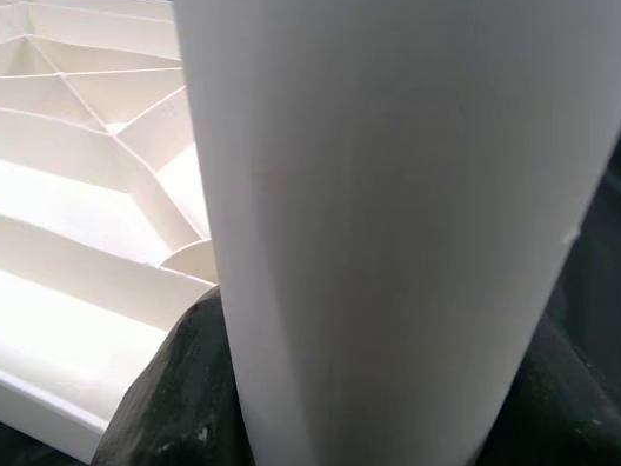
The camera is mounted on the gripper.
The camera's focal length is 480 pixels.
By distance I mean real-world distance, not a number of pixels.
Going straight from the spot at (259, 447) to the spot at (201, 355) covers 1.5 cm.
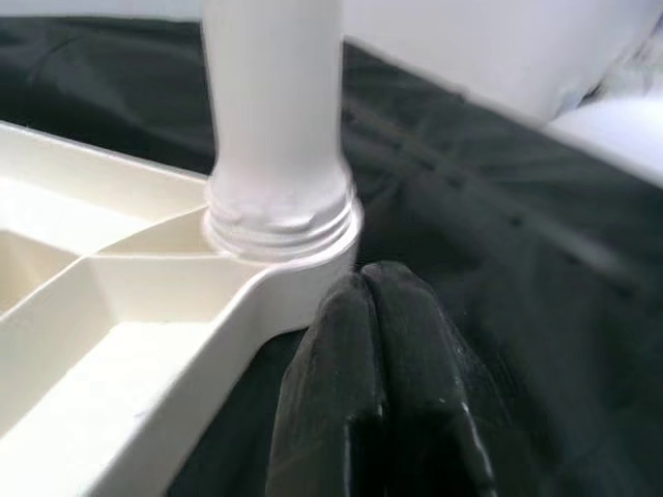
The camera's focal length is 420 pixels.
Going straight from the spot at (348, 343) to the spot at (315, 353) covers 0.7 cm.
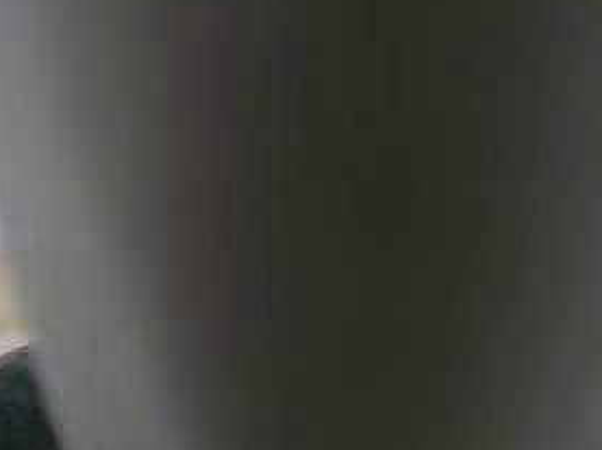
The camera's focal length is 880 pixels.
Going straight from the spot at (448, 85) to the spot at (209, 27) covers 1.5 cm.
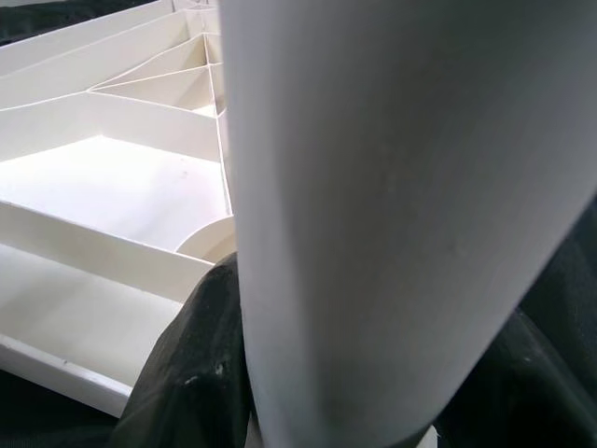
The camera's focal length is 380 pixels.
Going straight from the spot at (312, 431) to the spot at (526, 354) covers 3.6 cm.
